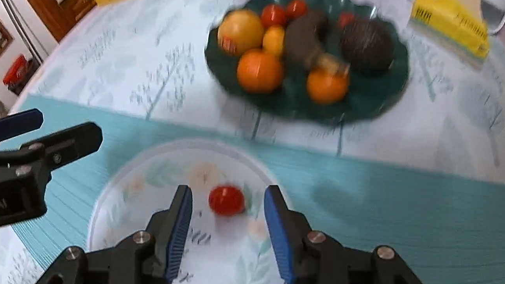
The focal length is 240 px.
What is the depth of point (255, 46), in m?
0.255
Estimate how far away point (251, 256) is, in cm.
16.4
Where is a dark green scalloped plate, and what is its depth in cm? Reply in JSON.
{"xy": [371, 95], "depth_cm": 19.7}
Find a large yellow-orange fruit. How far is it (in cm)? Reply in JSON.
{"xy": [240, 30], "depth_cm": 24.4}
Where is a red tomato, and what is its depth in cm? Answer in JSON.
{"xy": [225, 198], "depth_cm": 17.2}
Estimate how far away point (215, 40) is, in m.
0.275
